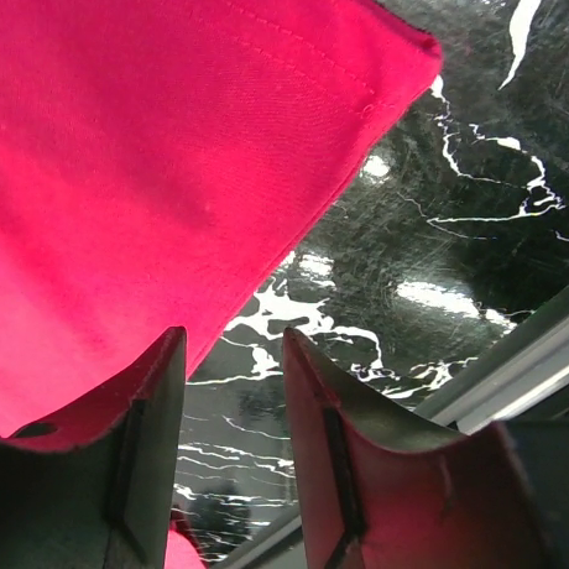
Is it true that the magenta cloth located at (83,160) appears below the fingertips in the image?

no

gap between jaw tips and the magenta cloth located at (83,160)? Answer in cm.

6.9 cm

